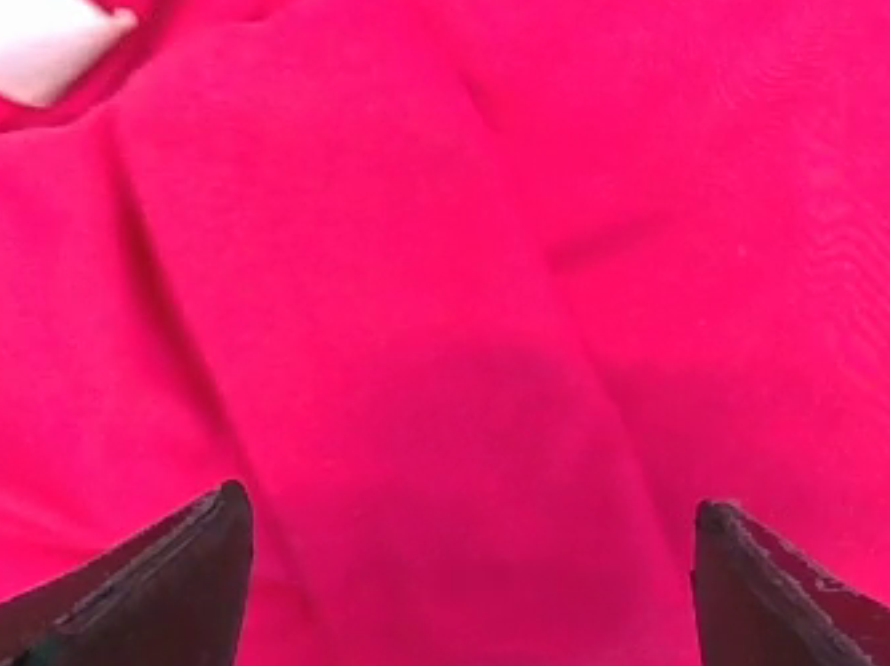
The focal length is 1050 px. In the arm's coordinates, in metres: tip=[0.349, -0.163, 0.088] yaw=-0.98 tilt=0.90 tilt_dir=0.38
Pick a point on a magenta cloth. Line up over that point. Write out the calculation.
Magenta cloth: at (595, 142)
Going straight down, the gripper lands at: (398, 477)
Offset right in the image ≈ 0.041 m
Offset up in the image ≈ 0.072 m
Image right, in the arm's axes = (cos(yaw), sin(yaw)) = (cos(-0.98), sin(-0.98)) = (0.557, -0.830)
Image up, in the arm's axes = (-sin(yaw), cos(yaw)) = (0.830, 0.557)
Move = offset right × image right + offset up × image up = 0.041 × (0.557, -0.830) + 0.072 × (0.830, 0.557) = (0.083, 0.006) m
Target = tip + move = (0.349, -0.163) + (0.083, 0.006) = (0.432, -0.157) m
Distance to move = √(0.083² + 0.006²) = 0.083 m
Lined up before the move (within 0.02 m)? 0.083 ≥ 0.02, so no
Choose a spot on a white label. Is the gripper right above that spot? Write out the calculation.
White label: at (9, 22)
Going straight down, the gripper lands at: (398, 477)
Offset right in the image ≈ -0.071 m
Offset up in the image ≈ 0.080 m
Image right, in the arm's axes = (cos(yaw), sin(yaw)) = (cos(-0.98), sin(-0.98)) = (0.557, -0.830)
Image up, in the arm's axes = (-sin(yaw), cos(yaw)) = (0.830, 0.557)
Move = offset right × image right + offset up × image up = -0.071 × (0.557, -0.830) + 0.080 × (0.830, 0.557) = (0.027, 0.103) m
Target = tip + move = (0.349, -0.163) + (0.027, 0.103) = (0.376, -0.060) m
Distance to move = √(0.027² + 0.103²) = 0.106 m
Lined up (within 0.02 m)? 0.106 ≥ 0.02, so no
